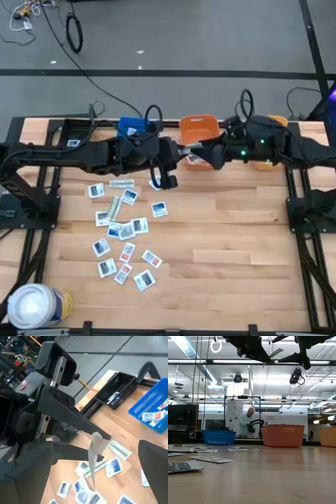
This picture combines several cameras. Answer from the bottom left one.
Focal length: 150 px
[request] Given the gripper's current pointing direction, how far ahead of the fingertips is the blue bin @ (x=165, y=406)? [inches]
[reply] 13.6 inches forward.
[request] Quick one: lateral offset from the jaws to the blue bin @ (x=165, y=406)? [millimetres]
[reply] Roughly 241 millimetres to the right.
